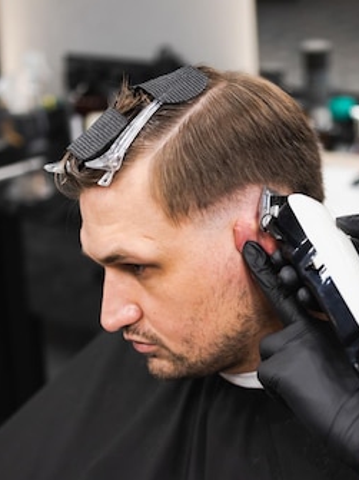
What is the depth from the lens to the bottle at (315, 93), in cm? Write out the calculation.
Edges: (317, 37), (318, 134)
Actual span across the line of sight ≈ 29.3 cm
Apparent span = √((318 − 317)² + (134 − 37)²) = 97 px
Focal length ≈ 890 px
Distance = focal length × actual span ÷ apparent span = 890 × 29.3 ÷ 97 = 268.8 cm
